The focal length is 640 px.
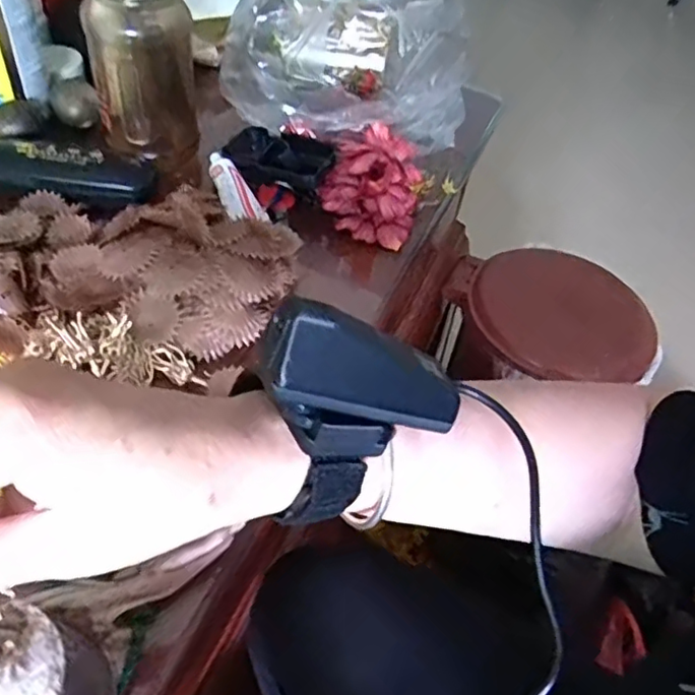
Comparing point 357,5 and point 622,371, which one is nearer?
point 357,5

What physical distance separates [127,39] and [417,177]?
0.280 m

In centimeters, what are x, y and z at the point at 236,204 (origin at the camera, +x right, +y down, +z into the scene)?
(-10.2, -13.1, 58.2)

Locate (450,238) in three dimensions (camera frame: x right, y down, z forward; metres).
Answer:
(0.153, -0.162, 0.944)

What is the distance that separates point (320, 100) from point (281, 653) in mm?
470

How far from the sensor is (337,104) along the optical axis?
0.588 m

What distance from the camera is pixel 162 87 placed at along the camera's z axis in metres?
0.580

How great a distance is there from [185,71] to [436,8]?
0.760ft

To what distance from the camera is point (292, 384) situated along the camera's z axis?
0.200m

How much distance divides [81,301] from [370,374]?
325 mm

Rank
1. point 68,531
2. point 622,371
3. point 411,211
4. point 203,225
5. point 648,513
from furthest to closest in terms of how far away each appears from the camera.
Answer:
point 622,371, point 411,211, point 203,225, point 648,513, point 68,531

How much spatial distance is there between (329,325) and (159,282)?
29.6 cm

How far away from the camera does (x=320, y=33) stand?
2.303 feet

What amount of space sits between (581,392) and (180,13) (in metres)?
0.464

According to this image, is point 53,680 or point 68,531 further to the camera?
point 53,680

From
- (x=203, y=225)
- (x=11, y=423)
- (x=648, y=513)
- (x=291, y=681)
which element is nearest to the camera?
(x=11, y=423)

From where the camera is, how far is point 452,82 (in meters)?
0.634

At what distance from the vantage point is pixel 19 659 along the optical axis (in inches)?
10.41

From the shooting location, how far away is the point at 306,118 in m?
0.613

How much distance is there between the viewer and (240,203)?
583mm

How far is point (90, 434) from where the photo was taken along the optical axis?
189 millimetres

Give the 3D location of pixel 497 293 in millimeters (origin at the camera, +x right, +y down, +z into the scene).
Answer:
(195, -71, 828)

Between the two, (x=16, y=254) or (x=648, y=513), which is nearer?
(x=648, y=513)
